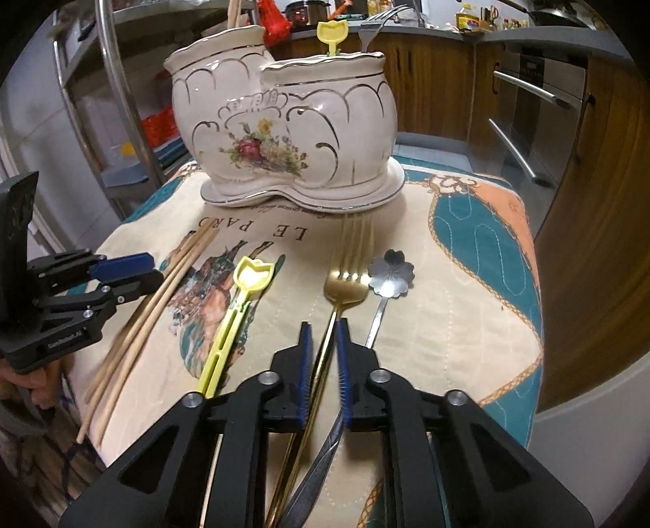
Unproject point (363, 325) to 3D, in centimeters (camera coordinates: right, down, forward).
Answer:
(2.0, 3.0, 13.0)

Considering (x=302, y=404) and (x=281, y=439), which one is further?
(x=281, y=439)

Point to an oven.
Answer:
[536,121]

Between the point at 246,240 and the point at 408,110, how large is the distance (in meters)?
1.49

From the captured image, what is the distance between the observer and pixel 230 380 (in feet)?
0.38

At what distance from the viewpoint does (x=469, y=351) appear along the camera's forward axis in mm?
109

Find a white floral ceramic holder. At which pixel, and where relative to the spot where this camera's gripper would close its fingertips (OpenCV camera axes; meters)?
(284, 134), offset (-0.026, -0.117, 0.005)

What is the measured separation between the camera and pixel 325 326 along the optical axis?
0.434 ft

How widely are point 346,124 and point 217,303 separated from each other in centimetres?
13.3

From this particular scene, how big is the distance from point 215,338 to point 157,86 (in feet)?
3.27

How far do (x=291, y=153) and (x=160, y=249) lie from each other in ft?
0.50

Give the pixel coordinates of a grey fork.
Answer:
(374, 24)

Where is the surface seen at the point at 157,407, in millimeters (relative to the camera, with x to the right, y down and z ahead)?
(-97, 80, 104)

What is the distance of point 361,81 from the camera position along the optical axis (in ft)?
0.36

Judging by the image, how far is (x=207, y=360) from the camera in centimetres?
12.5

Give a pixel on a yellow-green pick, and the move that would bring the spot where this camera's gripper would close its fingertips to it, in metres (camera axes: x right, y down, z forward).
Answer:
(231, 325), offset (-0.055, -0.004, 0.006)

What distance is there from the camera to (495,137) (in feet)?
2.45

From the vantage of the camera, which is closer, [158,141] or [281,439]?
[281,439]

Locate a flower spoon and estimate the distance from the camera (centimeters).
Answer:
(392, 267), 14.7 centimeters

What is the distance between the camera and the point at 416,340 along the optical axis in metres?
0.12

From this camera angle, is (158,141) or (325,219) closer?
(325,219)

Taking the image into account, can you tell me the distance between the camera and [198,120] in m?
0.13

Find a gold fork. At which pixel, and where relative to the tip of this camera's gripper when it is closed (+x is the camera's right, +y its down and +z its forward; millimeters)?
(349, 276), offset (13, -32, 22)
